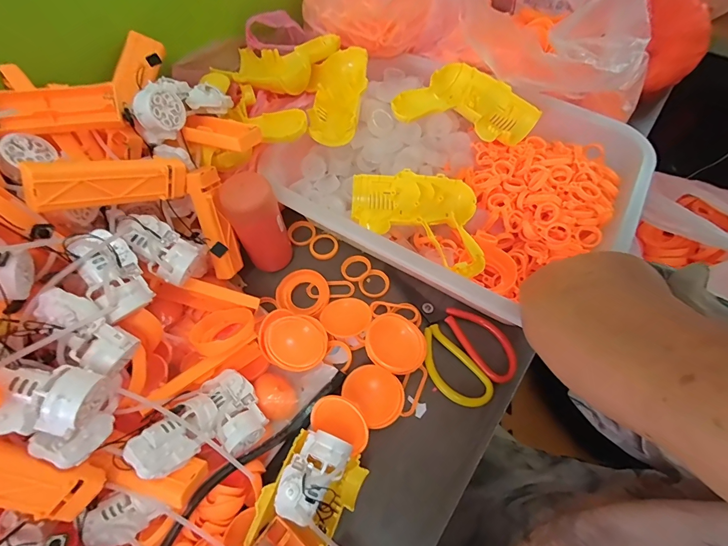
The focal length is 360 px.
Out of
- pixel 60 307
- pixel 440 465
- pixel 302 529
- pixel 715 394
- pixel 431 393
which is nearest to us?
pixel 715 394

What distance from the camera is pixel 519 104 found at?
42.2 cm

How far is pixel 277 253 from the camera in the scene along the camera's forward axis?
0.425m

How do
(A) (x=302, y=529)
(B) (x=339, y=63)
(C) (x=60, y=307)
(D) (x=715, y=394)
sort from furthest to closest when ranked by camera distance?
(B) (x=339, y=63)
(A) (x=302, y=529)
(C) (x=60, y=307)
(D) (x=715, y=394)

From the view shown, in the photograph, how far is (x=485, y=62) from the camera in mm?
434

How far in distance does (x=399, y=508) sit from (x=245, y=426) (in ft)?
0.494

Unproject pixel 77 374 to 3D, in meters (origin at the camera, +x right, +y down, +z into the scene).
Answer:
(-0.186, 0.066, 0.236)

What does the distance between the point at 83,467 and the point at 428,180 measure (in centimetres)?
38.6

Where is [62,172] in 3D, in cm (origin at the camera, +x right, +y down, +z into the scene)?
(-21.0, -7.0, 25.3)

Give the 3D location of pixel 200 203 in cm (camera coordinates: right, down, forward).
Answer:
(-15.4, -6.6, 34.2)

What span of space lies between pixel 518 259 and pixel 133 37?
45.4 centimetres

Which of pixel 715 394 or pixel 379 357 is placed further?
pixel 379 357

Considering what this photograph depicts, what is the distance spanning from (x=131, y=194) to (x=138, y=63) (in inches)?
6.29

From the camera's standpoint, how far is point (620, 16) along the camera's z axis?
0.401 meters

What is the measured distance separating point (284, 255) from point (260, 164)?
108 mm

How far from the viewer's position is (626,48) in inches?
15.13

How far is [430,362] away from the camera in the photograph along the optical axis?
370 mm

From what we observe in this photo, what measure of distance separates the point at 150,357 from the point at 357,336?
19.7 centimetres

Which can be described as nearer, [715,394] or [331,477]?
[715,394]

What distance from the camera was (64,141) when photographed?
31.0cm

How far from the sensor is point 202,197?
0.339 m

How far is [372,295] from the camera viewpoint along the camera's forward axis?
0.419m

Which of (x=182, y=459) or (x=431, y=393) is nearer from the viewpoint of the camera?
(x=182, y=459)
